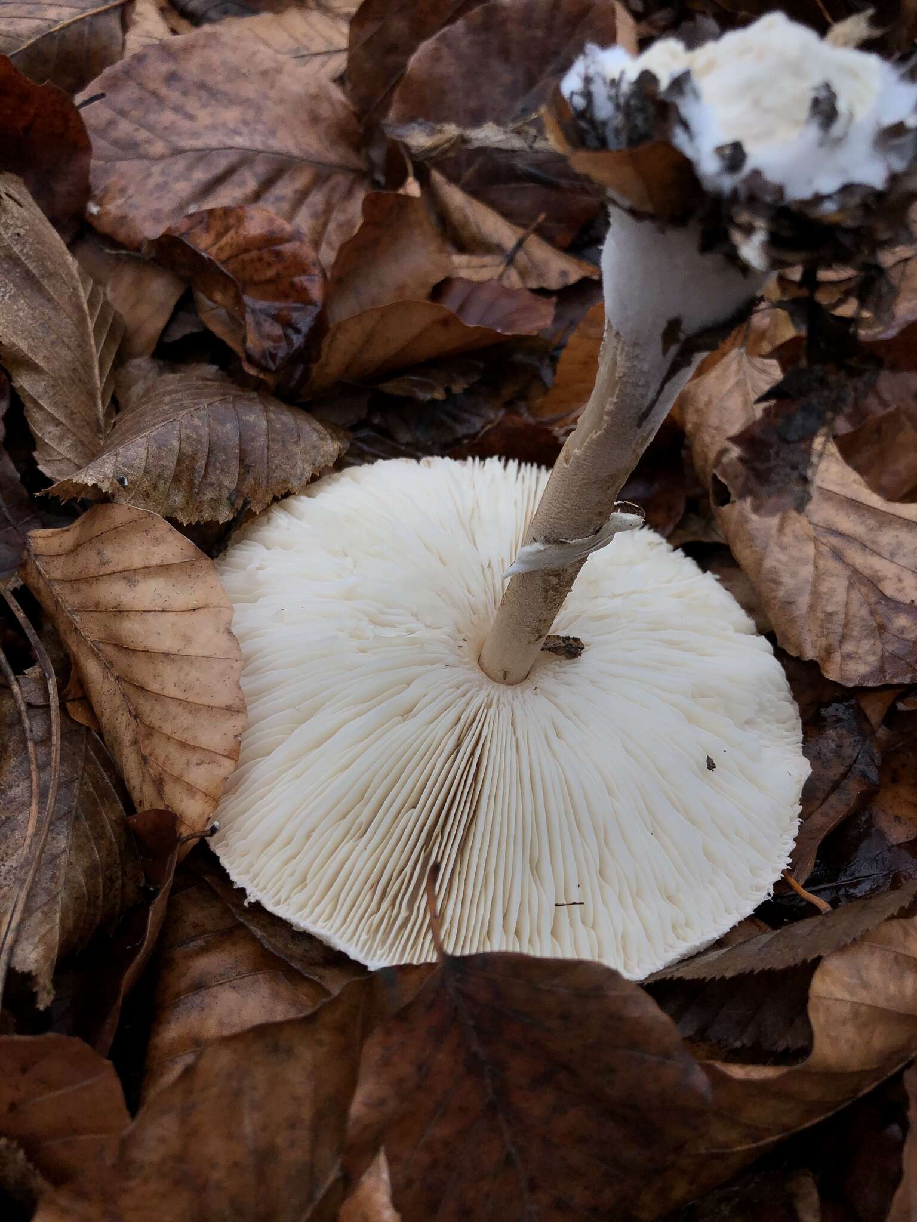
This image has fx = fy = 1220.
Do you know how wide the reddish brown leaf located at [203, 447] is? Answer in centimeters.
A gripper closing on the reddish brown leaf located at [203, 447] needs an opening of about 3.9 centimeters.
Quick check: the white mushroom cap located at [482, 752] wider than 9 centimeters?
yes
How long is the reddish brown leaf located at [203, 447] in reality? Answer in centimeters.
The actual length of the reddish brown leaf located at [203, 447] is close to 7.4 centimeters.
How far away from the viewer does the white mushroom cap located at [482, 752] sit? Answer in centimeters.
The depth of the white mushroom cap located at [482, 752] is 27.2 centimeters.
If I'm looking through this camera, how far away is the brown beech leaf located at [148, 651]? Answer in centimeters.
From where the picture was taken, the brown beech leaf located at [148, 651] is about 27.0 centimeters away.
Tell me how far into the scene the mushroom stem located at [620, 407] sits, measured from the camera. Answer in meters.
The mushroom stem located at [620, 407] is at a depth of 0.221 meters.
